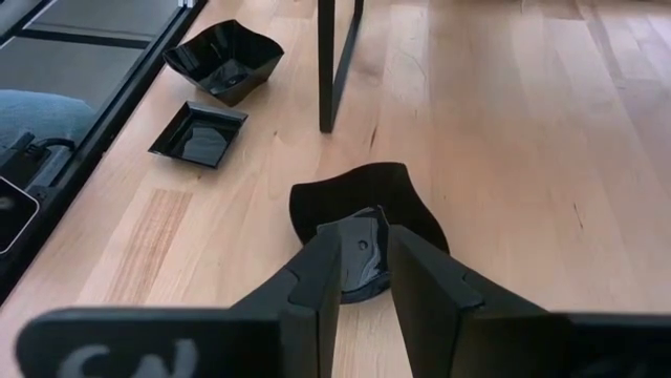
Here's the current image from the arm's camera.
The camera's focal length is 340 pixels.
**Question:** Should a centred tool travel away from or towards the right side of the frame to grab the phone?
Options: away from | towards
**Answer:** away from

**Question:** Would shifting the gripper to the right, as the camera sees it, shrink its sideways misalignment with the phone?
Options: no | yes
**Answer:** no

